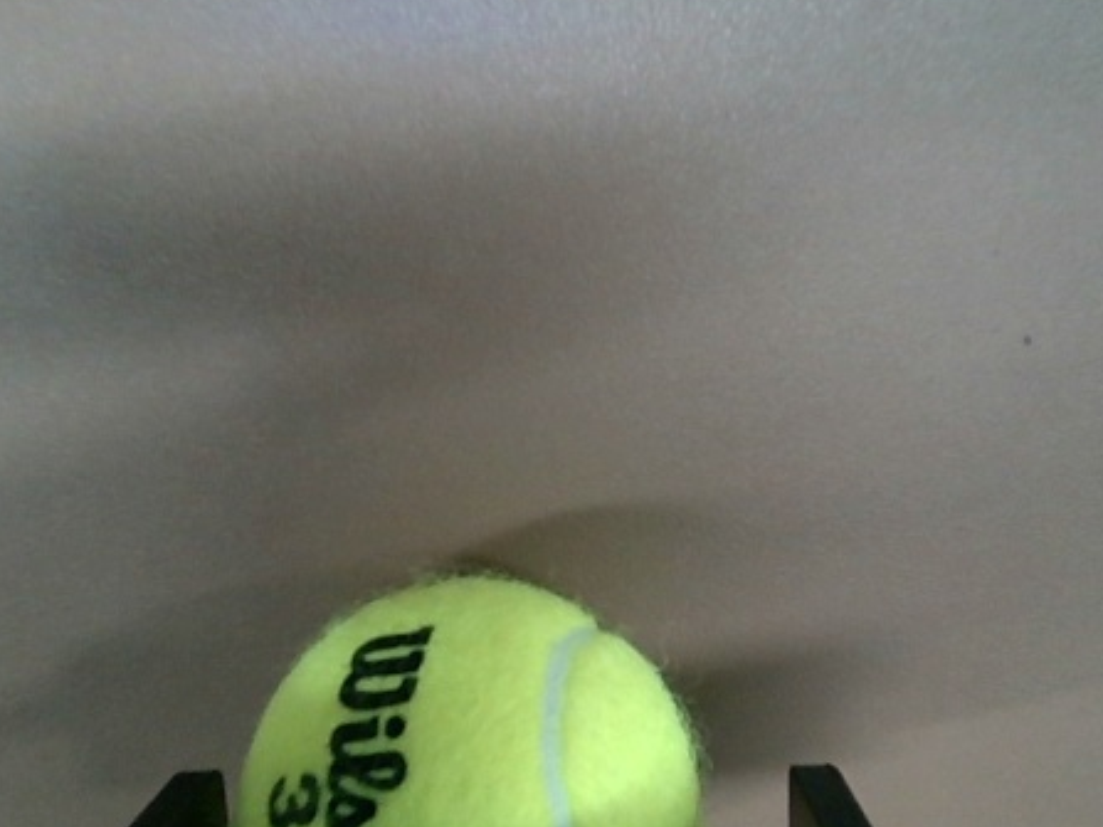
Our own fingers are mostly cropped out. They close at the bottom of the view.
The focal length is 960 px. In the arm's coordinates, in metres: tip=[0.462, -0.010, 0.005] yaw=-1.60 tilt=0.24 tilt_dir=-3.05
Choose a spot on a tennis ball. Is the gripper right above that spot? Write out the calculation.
Tennis ball: at (465, 820)
Spot straight below the gripper: (511, 741)
Offset right in the image ≈ -0.004 m
Offset up in the image ≈ 0.029 m (as if seen from straight overhead; perspective puts the point's pixel below the landing spot)
Image right, in the arm's axes = (cos(yaw), sin(yaw)) = (cos(-1.60), sin(-1.60)) = (-0.029, -1.000)
Image up, in the arm's axes = (-sin(yaw), cos(yaw)) = (1.000, -0.029)
Move = offset right × image right + offset up × image up = -0.004 × (-0.029, -1.000) + 0.029 × (1.000, -0.029) = (0.029, 0.003) m
New position = tip + move = (0.462, -0.010) + (0.029, 0.003) = (0.491, -0.007) m
Length of the move = √(0.029² + 0.003²) = 0.029 m
Lined up (within 0.02 m)? 0.029 ≥ 0.02, so no
